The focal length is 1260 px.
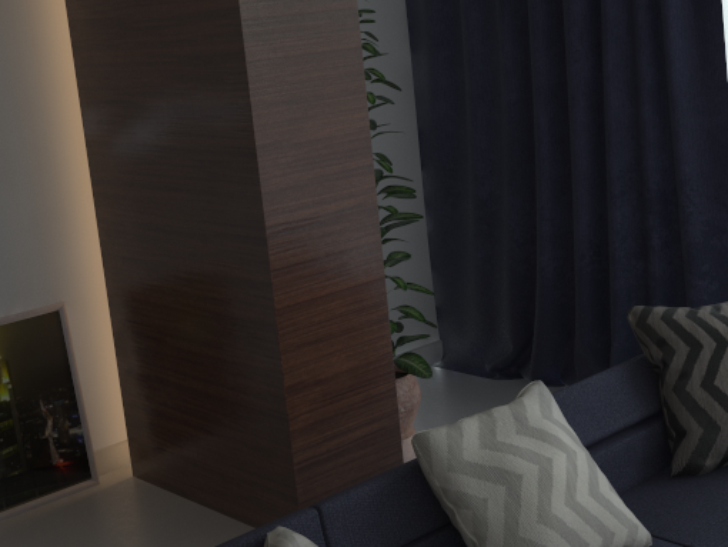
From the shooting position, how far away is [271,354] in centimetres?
395

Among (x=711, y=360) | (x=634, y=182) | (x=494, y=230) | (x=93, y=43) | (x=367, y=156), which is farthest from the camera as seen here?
(x=494, y=230)

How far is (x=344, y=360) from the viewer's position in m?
4.09

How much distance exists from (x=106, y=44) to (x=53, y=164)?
56 centimetres

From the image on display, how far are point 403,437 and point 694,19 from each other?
1911 millimetres

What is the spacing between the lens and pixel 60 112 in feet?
15.1

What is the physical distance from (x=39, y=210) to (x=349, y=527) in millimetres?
2224

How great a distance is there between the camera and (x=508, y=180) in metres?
5.23

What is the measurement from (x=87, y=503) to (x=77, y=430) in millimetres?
281

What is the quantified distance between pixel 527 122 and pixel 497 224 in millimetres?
491

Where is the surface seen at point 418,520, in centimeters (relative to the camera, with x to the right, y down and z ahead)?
(13, 58, 299)

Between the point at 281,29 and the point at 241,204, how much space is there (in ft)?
1.81

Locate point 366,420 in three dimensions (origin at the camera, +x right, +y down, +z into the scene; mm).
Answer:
(8, 483, 4179)

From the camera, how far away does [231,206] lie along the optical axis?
3.94 m

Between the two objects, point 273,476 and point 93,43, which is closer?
point 273,476

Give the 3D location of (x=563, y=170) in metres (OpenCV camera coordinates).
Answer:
(0.81, -0.42, 5.07)

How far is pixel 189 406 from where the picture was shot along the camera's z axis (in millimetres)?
4409

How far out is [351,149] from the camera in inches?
158

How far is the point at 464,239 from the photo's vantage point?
5574 millimetres

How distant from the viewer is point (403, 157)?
18.3ft

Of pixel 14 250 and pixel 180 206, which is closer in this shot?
pixel 180 206

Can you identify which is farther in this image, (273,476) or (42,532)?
(42,532)

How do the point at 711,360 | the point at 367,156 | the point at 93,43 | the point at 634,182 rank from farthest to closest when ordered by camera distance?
the point at 634,182 → the point at 93,43 → the point at 367,156 → the point at 711,360
